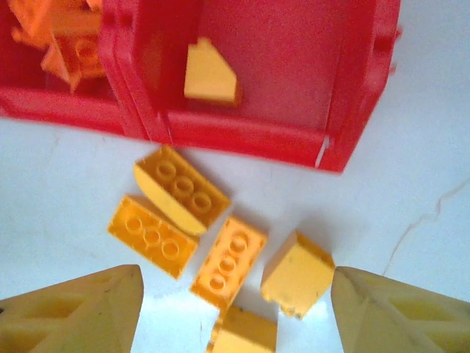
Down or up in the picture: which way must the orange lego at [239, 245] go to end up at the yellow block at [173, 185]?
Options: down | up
up
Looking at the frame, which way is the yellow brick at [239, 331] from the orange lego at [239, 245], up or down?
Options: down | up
down
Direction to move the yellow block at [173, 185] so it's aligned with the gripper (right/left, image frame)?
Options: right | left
right
